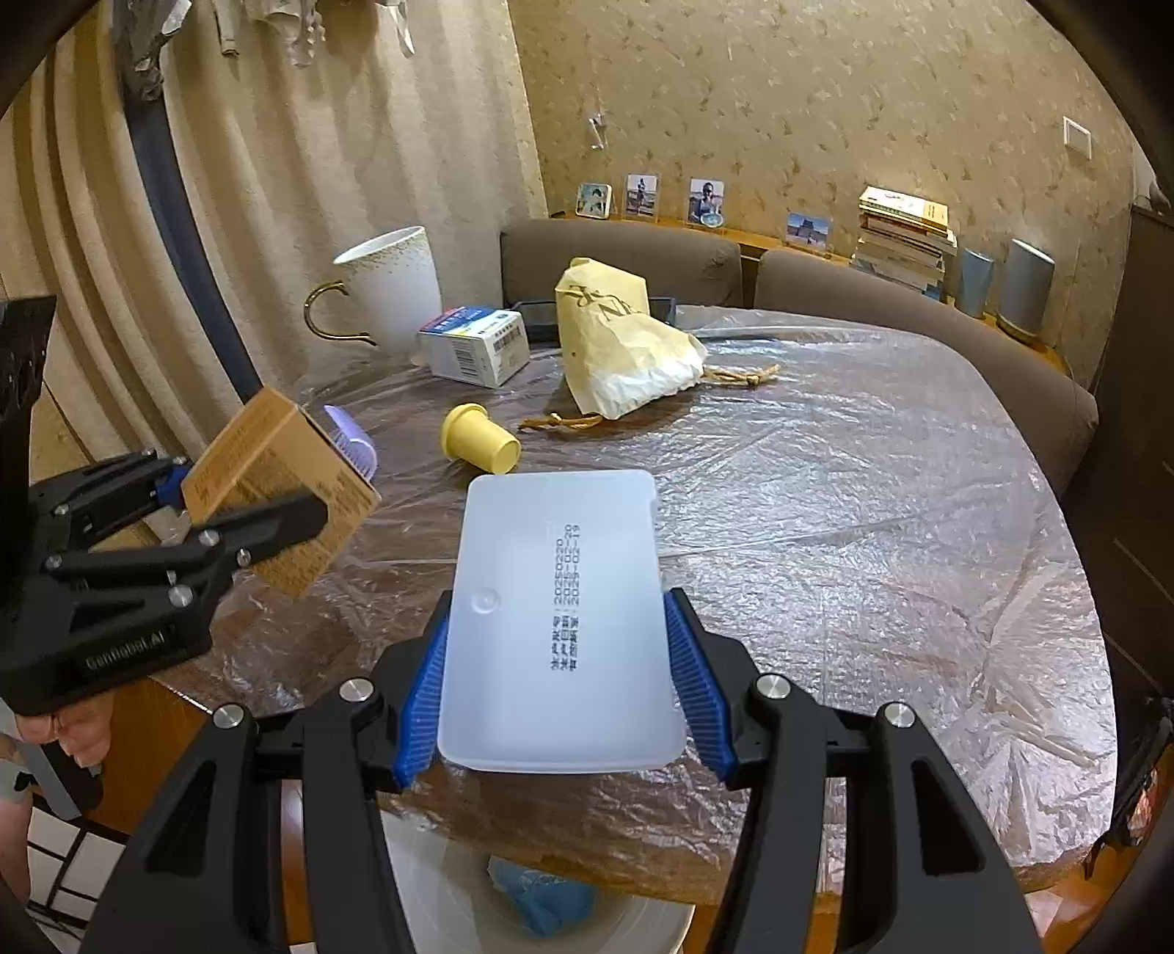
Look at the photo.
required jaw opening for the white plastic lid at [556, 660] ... 52 millimetres.
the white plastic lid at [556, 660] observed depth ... 100 millimetres.
